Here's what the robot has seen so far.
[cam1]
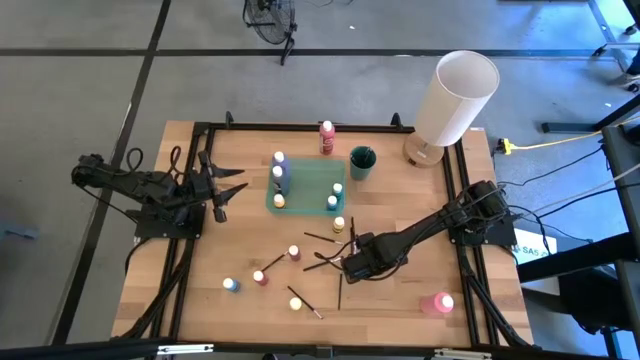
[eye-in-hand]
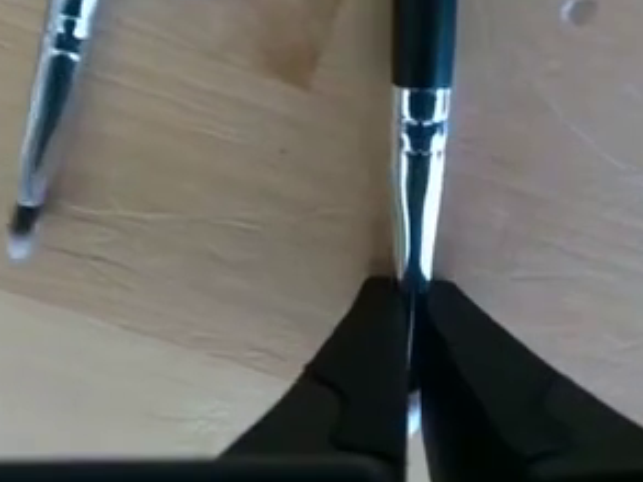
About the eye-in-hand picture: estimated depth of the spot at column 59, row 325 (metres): 0.110
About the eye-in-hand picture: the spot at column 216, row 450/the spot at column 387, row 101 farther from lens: spot at column 216, row 450
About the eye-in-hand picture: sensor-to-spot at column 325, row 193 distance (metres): 0.098
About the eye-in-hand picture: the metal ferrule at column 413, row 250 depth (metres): 0.100
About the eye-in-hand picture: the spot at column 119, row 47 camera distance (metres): 0.090
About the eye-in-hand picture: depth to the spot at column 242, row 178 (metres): 0.098
